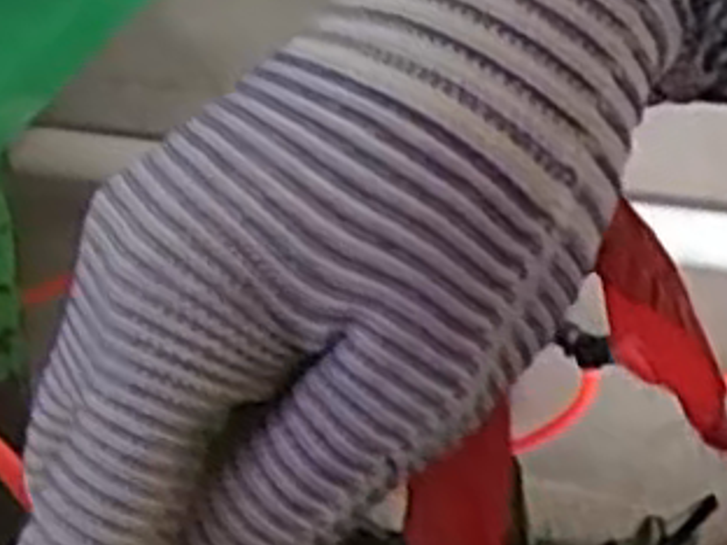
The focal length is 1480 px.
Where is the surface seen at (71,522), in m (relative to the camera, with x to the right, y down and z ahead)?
(-0.045, 0.038, 0.224)

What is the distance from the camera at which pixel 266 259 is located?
0.22 m

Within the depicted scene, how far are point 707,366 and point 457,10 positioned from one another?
0.473 feet

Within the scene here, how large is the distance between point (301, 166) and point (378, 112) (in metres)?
0.01

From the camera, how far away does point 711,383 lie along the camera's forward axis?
1.139 feet

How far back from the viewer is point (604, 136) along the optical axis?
9.19 inches

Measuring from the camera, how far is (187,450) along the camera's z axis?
0.23 meters

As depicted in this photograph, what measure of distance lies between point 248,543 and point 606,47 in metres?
0.10

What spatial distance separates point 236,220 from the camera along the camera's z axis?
0.729ft

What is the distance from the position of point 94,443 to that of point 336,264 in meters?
0.05

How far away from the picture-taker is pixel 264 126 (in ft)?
0.76

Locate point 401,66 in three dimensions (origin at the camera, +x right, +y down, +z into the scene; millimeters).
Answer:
(6, -32, 229)

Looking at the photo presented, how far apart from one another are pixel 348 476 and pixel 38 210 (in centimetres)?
65.6

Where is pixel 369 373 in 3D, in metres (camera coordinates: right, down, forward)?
(0.001, 0.015, 0.224)

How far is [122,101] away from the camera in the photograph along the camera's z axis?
846 mm

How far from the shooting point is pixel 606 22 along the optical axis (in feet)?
0.77

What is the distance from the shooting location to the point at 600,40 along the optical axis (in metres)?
0.23

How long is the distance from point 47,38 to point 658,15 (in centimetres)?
45.2
